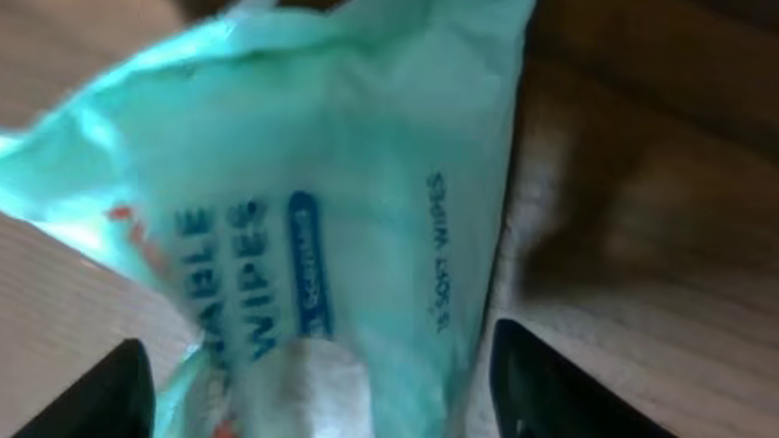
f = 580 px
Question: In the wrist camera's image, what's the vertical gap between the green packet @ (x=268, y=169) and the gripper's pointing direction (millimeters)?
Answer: up: 36 millimeters

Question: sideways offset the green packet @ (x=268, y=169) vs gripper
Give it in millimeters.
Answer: left: 5 millimeters

